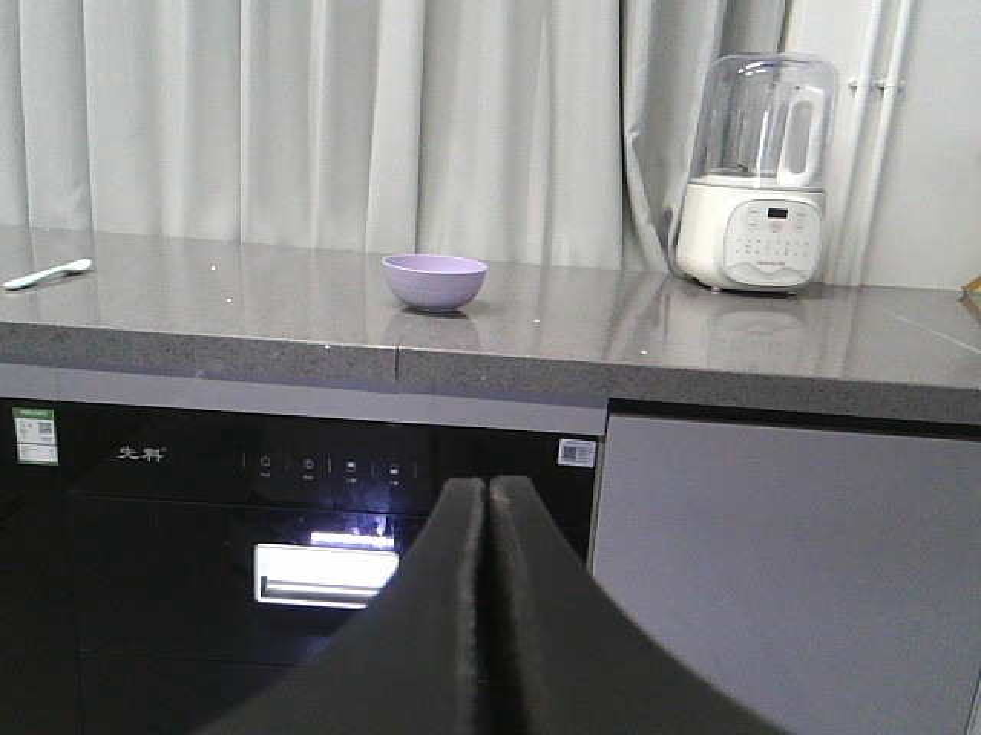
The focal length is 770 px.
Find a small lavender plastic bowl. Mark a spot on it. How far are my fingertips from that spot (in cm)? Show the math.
Where the fingertips would meet: pixel (491, 534), depth: about 12.0 cm
Small lavender plastic bowl: pixel (426, 282), depth: about 91.6 cm
Ahead = object depth - fingertip depth = 91.6 - 12.0 = 79.6 cm
Right of the fingertips: about -7.7 cm
Down from the fingertips: about -10.3 cm
Distance = sqrt(ahead^2 + right^2 + down^2) = sqrt(79.6^2 + (-7.7)^2 + (-10.3)^2) = 80.6 cm
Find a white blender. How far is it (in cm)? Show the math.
Location: (754, 195)
Edge pixels: (744, 289), (766, 54)
Span in pixels = sqrt((766 - 744)^2 + (289 - 54)^2) = 236 px
Physical span: about 36.5 cm
Depth = focal length * physical span / span in pixels = 770 * 36.5 / 236 = 119.1 cm
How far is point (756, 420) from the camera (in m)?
0.82
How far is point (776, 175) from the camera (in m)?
1.22
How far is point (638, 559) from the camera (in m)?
0.87
